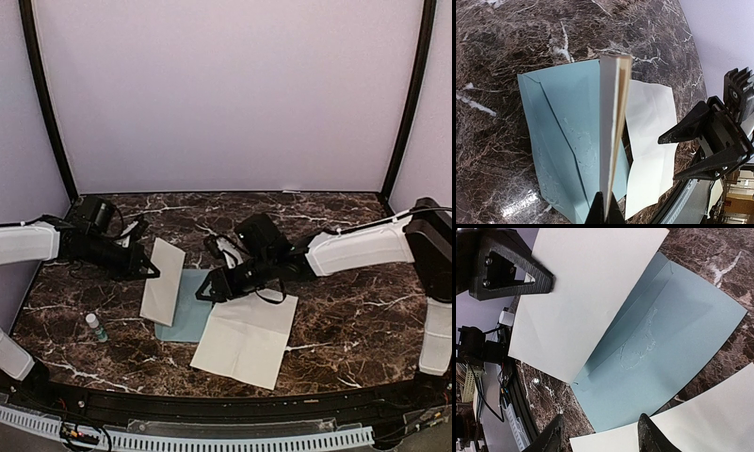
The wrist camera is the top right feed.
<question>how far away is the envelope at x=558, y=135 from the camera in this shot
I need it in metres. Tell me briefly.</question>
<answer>Roughly 0.179 m.</answer>
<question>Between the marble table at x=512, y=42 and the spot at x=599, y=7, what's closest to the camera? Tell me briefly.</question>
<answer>The marble table at x=512, y=42.</answer>
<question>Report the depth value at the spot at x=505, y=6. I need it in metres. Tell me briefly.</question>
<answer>It's about 0.139 m away.</answer>
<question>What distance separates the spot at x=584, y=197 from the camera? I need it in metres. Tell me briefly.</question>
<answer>Roughly 0.194 m from the viewpoint.</answer>
